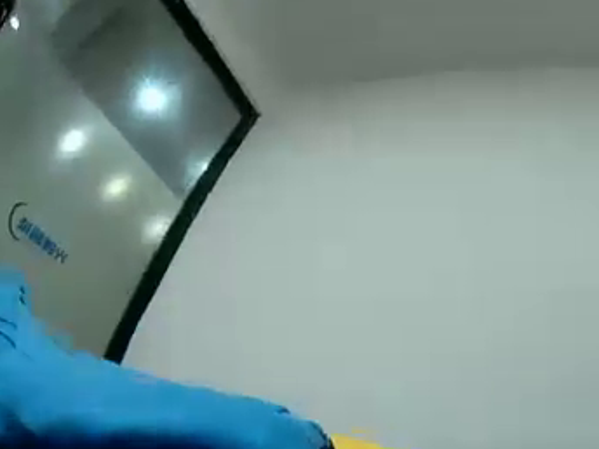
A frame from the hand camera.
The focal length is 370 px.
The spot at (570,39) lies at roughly 1.01 meters from the camera.
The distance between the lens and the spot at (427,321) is 0.73 meters.
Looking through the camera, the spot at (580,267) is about 0.63 meters away.
